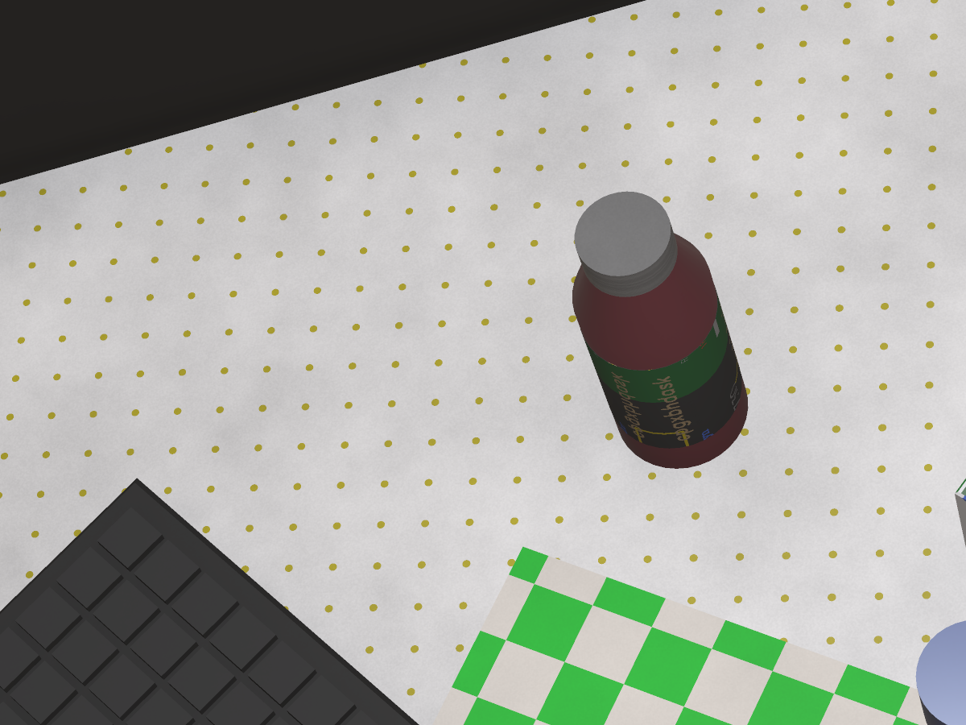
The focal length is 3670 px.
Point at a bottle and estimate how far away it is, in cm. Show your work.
Pixel: (656, 333)
Opposite edges: (589, 353), (720, 305)
Span in the image = sqrt((720 - 589)^2 + (353 - 305)^2) = 140 px
True span: about 4.4 cm
Distance from the camera = focal length * true span / span in the image = 3670 * 4.4 / 140 = 115.3 cm
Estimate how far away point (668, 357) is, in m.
1.15
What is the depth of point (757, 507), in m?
1.20
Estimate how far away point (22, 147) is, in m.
1.29
